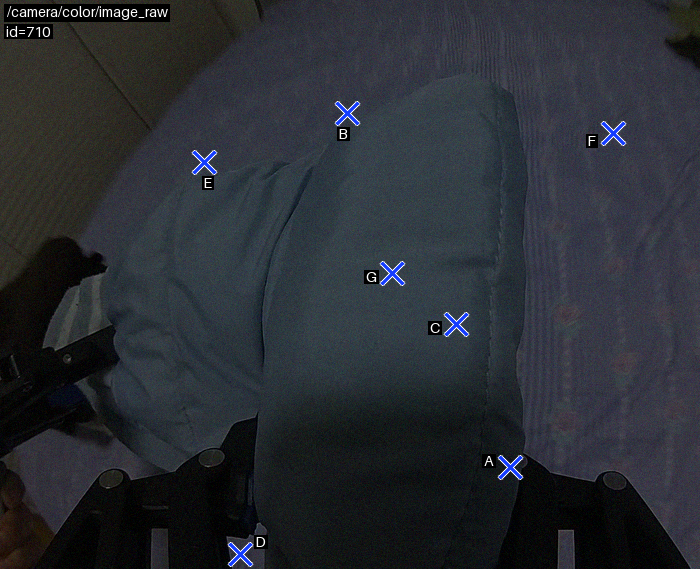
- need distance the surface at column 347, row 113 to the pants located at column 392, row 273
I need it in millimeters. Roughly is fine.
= 458
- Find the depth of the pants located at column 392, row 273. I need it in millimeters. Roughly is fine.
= 75
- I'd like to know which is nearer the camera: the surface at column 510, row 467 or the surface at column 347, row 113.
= surface at column 510, row 467
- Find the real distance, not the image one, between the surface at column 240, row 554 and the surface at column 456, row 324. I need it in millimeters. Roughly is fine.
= 298
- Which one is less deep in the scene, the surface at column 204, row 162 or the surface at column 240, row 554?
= surface at column 240, row 554
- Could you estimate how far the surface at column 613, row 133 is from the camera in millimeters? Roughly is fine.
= 303
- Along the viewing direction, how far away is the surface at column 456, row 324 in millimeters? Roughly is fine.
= 67
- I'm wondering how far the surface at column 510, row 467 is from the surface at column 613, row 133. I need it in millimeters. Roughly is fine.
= 422
